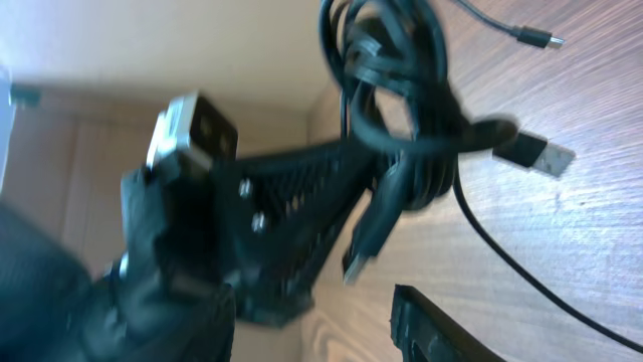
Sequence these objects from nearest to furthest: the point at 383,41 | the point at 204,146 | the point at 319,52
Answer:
the point at 383,41, the point at 204,146, the point at 319,52

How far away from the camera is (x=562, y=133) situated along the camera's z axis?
0.257m

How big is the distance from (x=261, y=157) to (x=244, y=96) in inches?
31.39

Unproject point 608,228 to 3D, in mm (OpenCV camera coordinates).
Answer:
(199, 33, 221)

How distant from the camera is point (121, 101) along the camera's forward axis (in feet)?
2.852

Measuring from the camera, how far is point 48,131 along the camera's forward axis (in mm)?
817

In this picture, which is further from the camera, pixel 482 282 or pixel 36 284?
pixel 482 282

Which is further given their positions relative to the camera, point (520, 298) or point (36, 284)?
point (520, 298)

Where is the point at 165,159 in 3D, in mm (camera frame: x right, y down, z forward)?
(-70, -10, 149)

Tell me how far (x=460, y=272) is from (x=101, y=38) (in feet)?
2.649

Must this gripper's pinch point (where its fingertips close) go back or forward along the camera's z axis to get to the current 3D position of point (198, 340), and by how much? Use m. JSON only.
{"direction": "back", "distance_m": 0.029}

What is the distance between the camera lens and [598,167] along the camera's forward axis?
231mm

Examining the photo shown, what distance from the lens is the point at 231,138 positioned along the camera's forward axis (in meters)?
0.222

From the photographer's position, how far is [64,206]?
79.5cm

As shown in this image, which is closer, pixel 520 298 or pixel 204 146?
pixel 204 146

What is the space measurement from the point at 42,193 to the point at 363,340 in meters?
0.824

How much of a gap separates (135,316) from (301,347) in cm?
81.0

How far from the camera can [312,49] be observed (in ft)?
2.295

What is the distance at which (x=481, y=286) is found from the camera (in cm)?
31.8

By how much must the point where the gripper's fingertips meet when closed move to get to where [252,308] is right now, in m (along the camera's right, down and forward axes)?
(-0.029, 0.022, 0.050)

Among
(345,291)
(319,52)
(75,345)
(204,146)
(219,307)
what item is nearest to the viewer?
(219,307)

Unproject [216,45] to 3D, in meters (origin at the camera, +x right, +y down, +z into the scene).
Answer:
(-0.219, -0.290, 0.700)

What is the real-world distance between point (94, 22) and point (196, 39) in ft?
0.634

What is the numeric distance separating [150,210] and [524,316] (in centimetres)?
29.8

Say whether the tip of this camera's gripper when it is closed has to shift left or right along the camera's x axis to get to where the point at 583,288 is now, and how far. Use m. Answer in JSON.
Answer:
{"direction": "right", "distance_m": 0.192}

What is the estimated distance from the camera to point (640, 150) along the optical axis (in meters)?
0.209

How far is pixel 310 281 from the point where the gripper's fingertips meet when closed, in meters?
0.064
